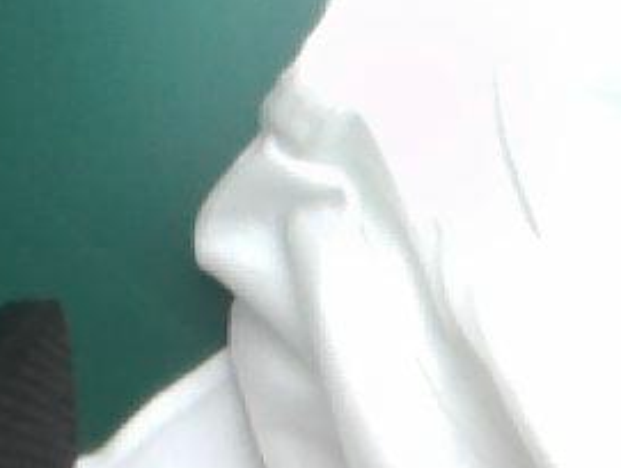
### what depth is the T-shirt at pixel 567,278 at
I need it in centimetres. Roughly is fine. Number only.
21

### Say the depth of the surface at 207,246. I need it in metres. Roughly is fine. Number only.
0.21

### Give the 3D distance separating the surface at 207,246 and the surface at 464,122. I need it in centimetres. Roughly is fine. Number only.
5

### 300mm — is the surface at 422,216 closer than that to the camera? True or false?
true

